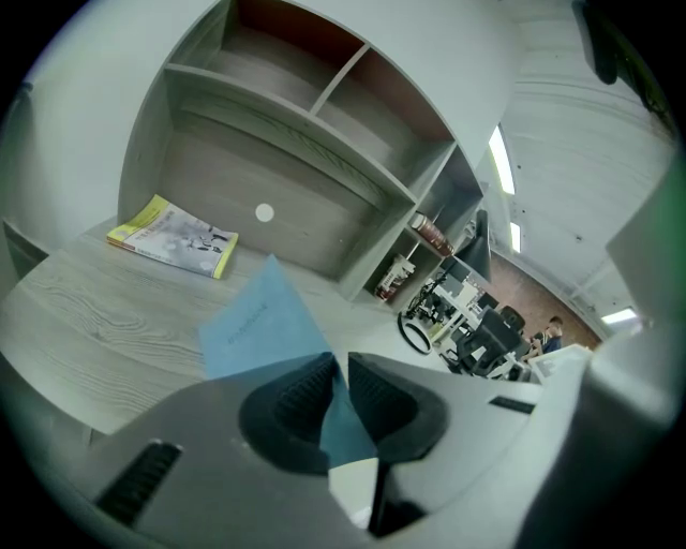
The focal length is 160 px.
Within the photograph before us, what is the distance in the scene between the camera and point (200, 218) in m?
0.333

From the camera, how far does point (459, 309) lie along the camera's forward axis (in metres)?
1.962

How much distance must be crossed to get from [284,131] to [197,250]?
12.55 inches

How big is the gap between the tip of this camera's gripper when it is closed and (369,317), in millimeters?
372

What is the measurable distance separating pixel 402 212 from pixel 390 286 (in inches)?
11.14

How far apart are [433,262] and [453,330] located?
9.407 ft

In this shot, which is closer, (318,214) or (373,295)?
(318,214)

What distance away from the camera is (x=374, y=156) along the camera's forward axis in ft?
1.271

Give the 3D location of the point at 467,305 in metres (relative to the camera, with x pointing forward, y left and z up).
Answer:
(2.027, -1.894, -0.464)

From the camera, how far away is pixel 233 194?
339 millimetres

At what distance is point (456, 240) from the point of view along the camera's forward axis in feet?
1.618

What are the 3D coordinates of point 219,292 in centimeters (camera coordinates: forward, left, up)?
(24.8, 21.6, -3.2)

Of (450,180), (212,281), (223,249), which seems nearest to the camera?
(212,281)

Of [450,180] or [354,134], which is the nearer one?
[354,134]

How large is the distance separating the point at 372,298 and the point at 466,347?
70.18 inches

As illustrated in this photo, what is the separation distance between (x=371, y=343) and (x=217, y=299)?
13.18 inches

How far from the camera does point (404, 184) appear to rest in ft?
1.358

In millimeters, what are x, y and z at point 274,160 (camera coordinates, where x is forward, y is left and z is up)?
(328, 159, 275)

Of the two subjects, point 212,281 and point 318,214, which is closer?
point 212,281

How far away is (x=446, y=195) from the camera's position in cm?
52.8

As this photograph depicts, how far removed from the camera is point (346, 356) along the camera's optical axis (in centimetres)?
29.0

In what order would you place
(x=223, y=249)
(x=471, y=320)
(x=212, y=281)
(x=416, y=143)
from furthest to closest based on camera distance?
1. (x=471, y=320)
2. (x=416, y=143)
3. (x=223, y=249)
4. (x=212, y=281)

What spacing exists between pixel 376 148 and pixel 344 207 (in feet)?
0.630

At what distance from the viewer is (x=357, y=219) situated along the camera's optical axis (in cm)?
48.4

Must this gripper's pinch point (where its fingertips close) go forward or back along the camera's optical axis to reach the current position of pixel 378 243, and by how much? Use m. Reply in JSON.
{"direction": "forward", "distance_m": 0.329}

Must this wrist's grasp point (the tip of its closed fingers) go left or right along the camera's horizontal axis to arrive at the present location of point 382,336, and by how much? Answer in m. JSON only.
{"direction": "right", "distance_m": 0.105}

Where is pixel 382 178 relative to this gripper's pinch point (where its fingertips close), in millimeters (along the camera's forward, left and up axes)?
(226, -88, 274)
